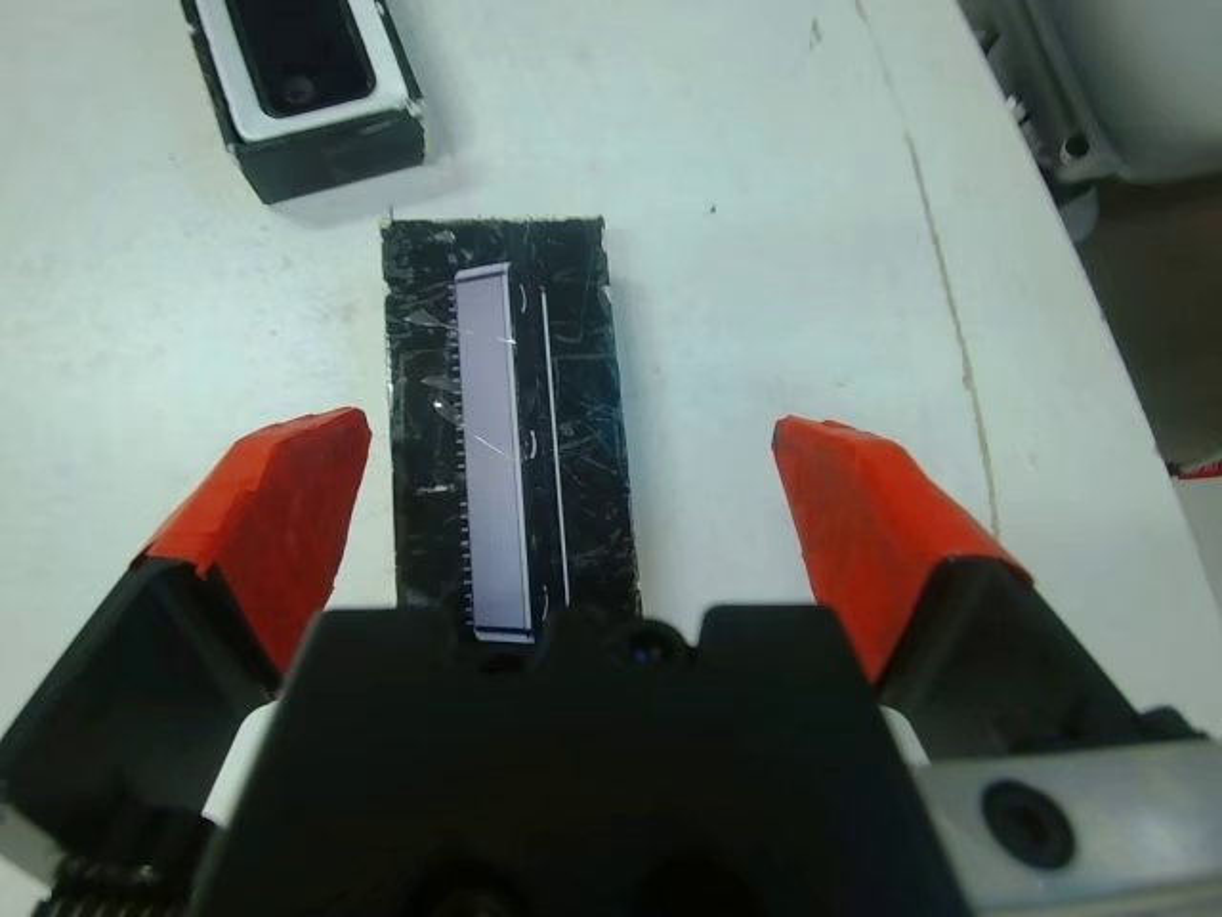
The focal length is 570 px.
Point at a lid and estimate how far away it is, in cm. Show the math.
Pixel: (499, 444)
Edge pixels: (396, 433), (623, 424)
Apparent size = sqrt((623 - 396)^2 + (433 - 424)^2) = 227 px
Actual size ≈ 5.2 cm
Distance = focal length * actual size / apparent size = 570 * 5.2 / 227 = 13.1 cm
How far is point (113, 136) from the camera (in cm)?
16.1
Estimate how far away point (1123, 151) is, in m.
0.194
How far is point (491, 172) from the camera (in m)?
0.172
